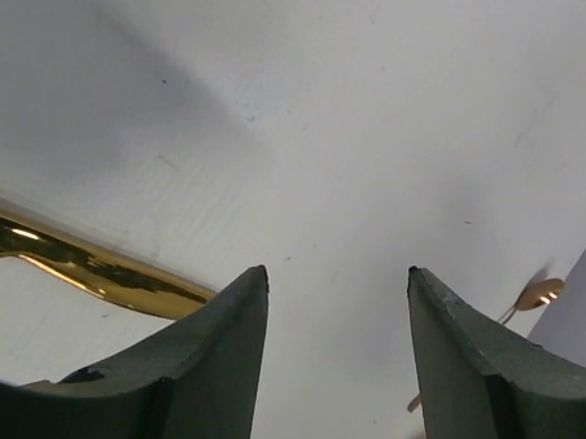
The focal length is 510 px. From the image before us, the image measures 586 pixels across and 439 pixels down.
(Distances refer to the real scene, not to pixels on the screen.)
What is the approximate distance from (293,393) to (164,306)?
0.12 m

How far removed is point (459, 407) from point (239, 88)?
14.1cm

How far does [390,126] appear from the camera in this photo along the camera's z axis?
0.25m

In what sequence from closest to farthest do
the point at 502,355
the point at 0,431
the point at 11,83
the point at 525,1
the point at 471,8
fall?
the point at 0,431 < the point at 502,355 < the point at 11,83 < the point at 471,8 < the point at 525,1

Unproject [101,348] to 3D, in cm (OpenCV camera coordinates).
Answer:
(-7.3, 5.0, 20.3)

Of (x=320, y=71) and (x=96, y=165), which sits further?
(x=320, y=71)

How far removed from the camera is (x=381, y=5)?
0.21 m

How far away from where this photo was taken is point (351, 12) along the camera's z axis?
205mm

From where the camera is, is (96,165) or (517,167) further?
(517,167)

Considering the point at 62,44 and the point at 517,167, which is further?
the point at 517,167

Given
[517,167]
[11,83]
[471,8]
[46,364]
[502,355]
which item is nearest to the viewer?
[502,355]

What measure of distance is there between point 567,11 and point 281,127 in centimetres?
22.5

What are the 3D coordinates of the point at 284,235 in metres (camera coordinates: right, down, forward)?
(-0.003, 0.007, 0.237)

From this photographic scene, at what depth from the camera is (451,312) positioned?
102 millimetres

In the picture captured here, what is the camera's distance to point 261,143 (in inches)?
8.13

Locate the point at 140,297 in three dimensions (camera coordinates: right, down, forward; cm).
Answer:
(-5.8, 3.0, 20.0)

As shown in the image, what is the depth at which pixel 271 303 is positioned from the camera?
0.25 metres

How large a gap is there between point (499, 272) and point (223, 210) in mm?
294

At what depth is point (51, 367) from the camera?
0.19 meters

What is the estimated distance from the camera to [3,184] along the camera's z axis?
15.6 centimetres

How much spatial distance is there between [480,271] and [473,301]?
0.03m

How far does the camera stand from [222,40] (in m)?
0.18

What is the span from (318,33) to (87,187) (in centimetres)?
10.3
